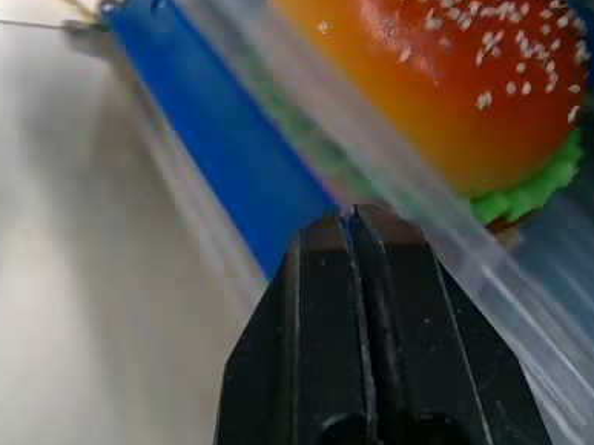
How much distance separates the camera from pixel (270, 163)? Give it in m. ~0.13 meters
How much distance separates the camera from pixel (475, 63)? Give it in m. ~0.14 meters
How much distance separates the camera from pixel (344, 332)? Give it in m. ~0.07 meters
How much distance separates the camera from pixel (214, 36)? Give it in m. ~0.15 meters
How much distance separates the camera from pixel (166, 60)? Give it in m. ~0.16 meters
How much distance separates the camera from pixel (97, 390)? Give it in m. ~0.17 meters
